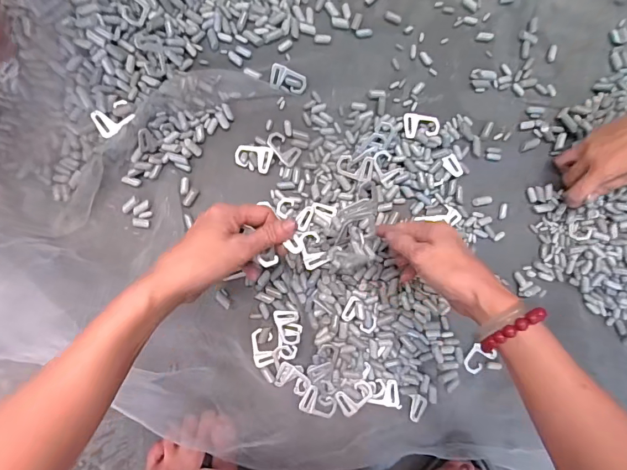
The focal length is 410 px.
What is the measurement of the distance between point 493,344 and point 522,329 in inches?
1.04

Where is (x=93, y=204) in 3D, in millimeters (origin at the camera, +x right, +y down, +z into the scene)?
(-251, -34, 463)

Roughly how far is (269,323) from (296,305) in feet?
0.131

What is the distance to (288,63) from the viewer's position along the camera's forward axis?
476 millimetres

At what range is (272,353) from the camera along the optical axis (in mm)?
470

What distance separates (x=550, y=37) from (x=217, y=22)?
40.4cm

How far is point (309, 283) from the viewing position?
0.453 meters

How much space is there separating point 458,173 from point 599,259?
0.634 ft

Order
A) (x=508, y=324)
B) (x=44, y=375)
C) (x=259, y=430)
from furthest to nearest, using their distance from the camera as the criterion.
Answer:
(x=259, y=430) > (x=508, y=324) > (x=44, y=375)

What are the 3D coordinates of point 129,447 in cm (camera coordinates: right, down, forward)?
(-20.8, 24.0, 45.9)

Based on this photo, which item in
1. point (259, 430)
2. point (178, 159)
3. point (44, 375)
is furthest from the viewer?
point (178, 159)

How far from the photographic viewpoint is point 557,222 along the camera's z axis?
19.77 inches

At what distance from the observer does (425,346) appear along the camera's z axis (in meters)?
0.480

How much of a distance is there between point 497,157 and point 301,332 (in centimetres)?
31.9

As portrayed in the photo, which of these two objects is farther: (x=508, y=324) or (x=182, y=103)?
(x=182, y=103)

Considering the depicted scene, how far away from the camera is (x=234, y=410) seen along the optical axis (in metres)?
0.439

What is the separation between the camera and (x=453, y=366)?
482 mm

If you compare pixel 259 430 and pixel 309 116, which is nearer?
pixel 259 430

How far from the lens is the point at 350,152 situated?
48.6cm

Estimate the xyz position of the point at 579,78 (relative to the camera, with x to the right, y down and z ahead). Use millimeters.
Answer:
(328, -193, 501)

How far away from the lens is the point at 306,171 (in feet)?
1.587

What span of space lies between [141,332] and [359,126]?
12.78 inches
